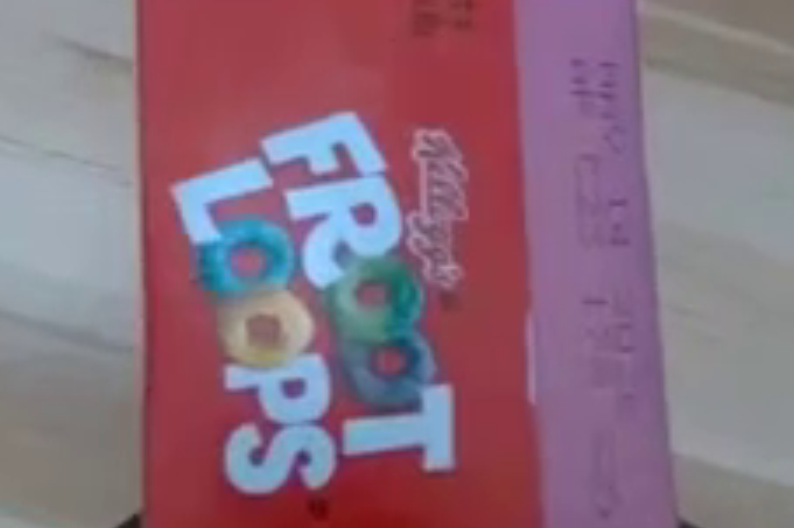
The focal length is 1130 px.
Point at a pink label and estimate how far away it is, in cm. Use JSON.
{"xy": [596, 319], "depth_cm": 8.8}
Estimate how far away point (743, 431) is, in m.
0.183
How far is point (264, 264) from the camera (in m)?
0.087
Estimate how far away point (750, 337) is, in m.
0.185
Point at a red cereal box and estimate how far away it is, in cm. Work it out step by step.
Position in the image: (407, 515)
Edge pixels: (149, 343), (656, 322)
Apparent size = √((656 - 149)² + (343 - 322)²) = 507 px
Actual size ≈ 4.0 cm
Depth = focal length × actual size / apparent size = 1130 × 4.0 / 507 = 8.9 cm
